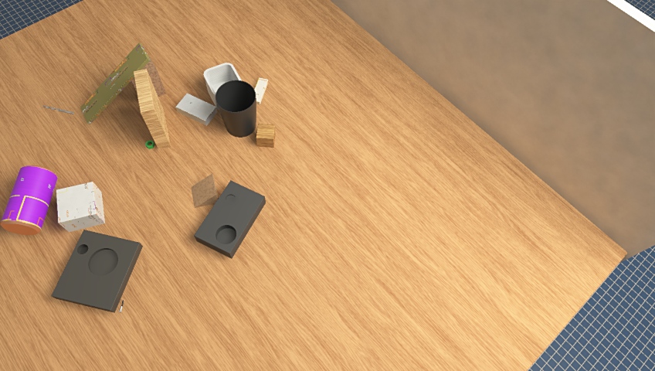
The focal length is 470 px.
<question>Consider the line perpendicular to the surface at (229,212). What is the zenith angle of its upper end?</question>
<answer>0°.</answer>
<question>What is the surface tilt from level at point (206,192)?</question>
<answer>37°.</answer>
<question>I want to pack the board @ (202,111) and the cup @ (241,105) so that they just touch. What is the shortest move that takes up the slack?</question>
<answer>2.9 centimeters.</answer>
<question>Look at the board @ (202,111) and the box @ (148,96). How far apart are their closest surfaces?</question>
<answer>2.9 centimeters.</answer>
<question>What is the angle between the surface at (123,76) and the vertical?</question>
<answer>55°.</answer>
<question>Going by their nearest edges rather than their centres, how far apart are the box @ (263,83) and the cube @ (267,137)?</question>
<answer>7.5 centimeters.</answer>
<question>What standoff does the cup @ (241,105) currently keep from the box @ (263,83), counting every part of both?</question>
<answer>2.8 centimeters.</answer>
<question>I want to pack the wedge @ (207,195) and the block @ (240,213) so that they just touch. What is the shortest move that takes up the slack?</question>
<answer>0.6 centimeters.</answer>
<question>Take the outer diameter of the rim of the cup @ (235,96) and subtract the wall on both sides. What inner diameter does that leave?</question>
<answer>8.0 centimeters.</answer>
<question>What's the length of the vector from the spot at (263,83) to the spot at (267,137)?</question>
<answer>16.9 centimeters.</answer>
